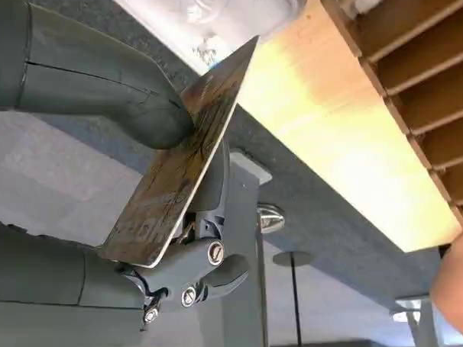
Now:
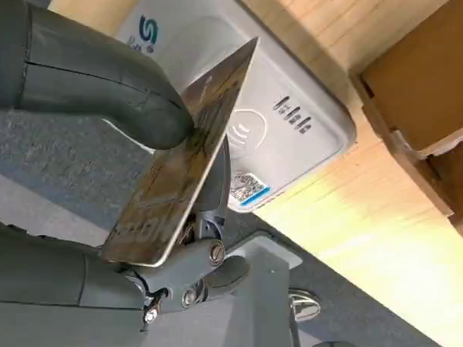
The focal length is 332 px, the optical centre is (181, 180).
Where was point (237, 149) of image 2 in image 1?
[206, 13]
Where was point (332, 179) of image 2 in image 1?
[290, 54]
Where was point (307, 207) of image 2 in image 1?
[266, 83]
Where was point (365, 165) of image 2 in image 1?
[317, 42]
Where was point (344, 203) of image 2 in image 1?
[297, 80]
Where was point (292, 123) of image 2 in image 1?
out of view
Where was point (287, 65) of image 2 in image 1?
out of view
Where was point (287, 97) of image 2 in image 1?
out of view
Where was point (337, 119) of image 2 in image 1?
out of view
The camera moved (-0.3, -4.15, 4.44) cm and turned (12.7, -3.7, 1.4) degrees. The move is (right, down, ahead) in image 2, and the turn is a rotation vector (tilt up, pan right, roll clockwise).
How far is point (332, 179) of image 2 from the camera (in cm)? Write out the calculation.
In image 1: (290, 54)
Lens distortion: small
Without the rotation = (290, 54) rotated by (-12.7, 3.7, -1.4) degrees = (305, 128)
Parallax in y = 128 - 179 = -51 px
Pixels from centre = 128 - 180 = -52 px
Depth = (focal length * move down - pixels from centre * move ahead) / parallax = (332 * (-4.15) - (-52) * 4.44) / (-51) = (-1377.8 - (-230.88)) / (-51) = -1146.92 / (-51) = 22.5 cm
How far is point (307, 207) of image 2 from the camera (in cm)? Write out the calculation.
In image 1: (266, 83)
Lens distortion: small
Without the rotation = (266, 83) rotated by (-12.7, 3.7, -1.4) degrees = (284, 156)
Parallax in y = 156 - 207 = -51 px
Pixels from centre = 156 - 180 = -24 px
Depth = (focal length * move down - pixels from centre * move ahead) / parallax = (332 * (-4.15) - (-24) * 4.44) / (-51) = (-1377.8 - (-106.56)) / (-51) = -1271.24 / (-51) = 24.9 cm
